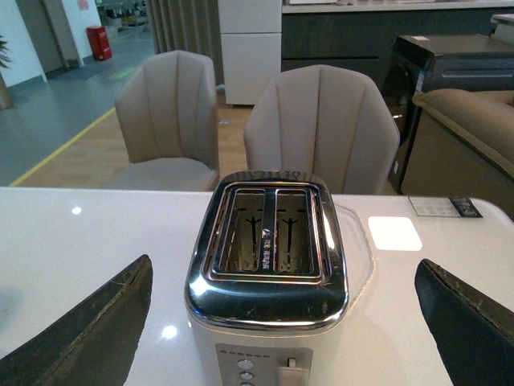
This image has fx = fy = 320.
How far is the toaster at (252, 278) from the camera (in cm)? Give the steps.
Physical size ≈ 14.8 cm
Opposite edges: (187, 278), (346, 278)
Size in the image = 346 - 187 = 159 px
Depth = focal length × physical size / size in the image = 320 × 14.8 / 159 = 29.8 cm
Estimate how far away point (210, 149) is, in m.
1.422
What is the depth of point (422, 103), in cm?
165.7
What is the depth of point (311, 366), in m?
0.283
